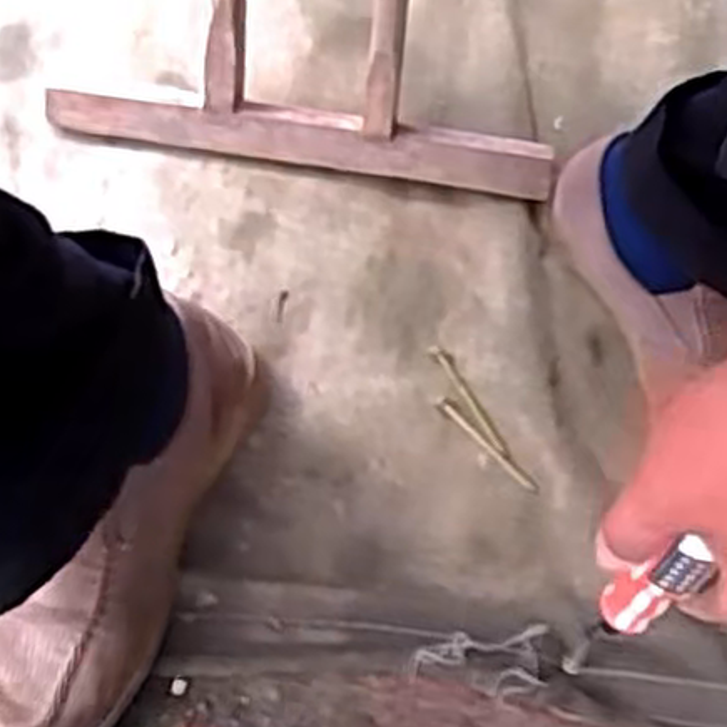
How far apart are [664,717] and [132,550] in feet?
0.904

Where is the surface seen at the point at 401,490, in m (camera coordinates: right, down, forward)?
(0.022, 0.071, 0.669)

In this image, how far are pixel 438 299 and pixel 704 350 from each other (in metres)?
0.167

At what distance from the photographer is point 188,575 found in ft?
2.092

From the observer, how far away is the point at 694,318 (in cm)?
63.1

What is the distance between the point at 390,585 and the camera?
2.111ft

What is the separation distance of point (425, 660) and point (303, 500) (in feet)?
0.392

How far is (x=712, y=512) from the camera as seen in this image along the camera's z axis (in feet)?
1.310

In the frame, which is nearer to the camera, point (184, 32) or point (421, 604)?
point (421, 604)

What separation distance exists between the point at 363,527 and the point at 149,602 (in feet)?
0.400

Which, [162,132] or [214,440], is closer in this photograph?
[214,440]

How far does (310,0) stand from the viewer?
31.73 inches

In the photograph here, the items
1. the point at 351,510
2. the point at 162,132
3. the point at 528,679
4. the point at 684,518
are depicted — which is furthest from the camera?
the point at 162,132

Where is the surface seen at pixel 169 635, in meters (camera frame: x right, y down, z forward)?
(-0.098, 0.138, 0.619)

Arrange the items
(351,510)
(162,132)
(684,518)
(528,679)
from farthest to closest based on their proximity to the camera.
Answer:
(162,132) > (351,510) > (528,679) > (684,518)

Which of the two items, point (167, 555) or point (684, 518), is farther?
point (167, 555)

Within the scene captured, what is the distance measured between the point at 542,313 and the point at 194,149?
24.1 centimetres

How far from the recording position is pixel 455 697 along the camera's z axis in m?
0.604

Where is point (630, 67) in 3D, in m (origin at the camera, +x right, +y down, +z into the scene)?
(0.179, -0.198, 0.770)

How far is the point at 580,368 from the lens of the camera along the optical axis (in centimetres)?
69.3

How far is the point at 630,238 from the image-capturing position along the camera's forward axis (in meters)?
0.641

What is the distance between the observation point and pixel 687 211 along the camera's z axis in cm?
57.4

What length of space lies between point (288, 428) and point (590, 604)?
0.195 metres
